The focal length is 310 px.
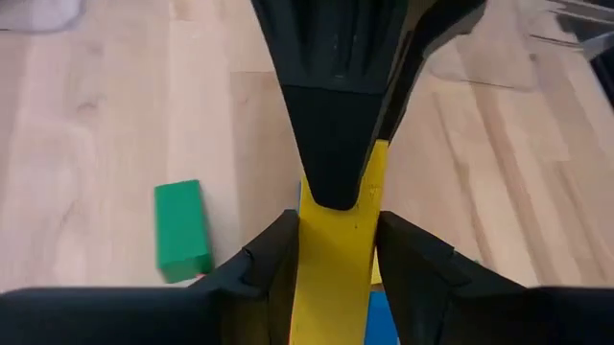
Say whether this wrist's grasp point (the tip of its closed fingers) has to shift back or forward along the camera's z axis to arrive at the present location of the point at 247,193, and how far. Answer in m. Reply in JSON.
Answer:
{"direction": "forward", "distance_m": 0.113}

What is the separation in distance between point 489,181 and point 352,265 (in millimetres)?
234

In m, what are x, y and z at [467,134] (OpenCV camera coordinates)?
(0.148, -0.038, 0.289)

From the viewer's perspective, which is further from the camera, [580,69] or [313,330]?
[580,69]

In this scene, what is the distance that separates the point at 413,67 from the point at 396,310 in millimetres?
74

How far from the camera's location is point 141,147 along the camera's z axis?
21.6cm

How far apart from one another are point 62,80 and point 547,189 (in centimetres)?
41.3

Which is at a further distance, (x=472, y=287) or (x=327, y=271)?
(x=327, y=271)

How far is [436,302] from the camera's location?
6.5 centimetres

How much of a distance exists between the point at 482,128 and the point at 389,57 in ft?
0.90

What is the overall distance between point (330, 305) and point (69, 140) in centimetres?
21.0

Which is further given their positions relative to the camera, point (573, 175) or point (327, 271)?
point (573, 175)

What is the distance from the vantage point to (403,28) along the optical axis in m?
0.07

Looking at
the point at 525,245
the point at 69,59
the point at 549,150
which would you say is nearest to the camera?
the point at 69,59

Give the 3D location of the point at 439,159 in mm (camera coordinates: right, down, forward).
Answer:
(114, -14, 272)

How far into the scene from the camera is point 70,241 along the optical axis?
0.19m

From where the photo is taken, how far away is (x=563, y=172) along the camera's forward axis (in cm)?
30.2

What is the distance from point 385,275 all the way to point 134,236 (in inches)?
6.58

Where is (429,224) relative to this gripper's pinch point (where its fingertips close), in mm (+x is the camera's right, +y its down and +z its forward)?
(85, 20, 137)

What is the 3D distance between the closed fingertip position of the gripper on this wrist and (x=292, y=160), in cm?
13.5

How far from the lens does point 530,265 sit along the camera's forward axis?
255 millimetres

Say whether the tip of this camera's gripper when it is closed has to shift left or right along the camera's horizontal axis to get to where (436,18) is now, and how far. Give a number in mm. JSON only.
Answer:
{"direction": "right", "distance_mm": 30}

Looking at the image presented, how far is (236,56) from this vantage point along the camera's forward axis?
10.23 inches

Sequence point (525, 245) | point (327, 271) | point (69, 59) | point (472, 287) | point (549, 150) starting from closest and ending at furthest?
point (472, 287) < point (327, 271) < point (69, 59) < point (525, 245) < point (549, 150)

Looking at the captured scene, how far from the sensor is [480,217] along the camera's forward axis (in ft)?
0.85

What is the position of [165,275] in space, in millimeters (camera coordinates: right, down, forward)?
(-85, 59, 183)

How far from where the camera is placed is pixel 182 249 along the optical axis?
0.18 metres
